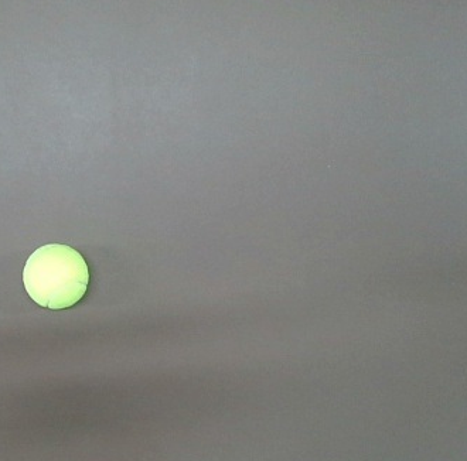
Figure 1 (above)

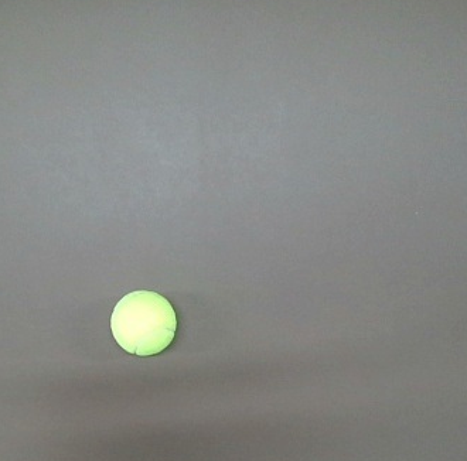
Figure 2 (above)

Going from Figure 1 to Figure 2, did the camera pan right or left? left
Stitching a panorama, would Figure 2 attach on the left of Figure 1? yes
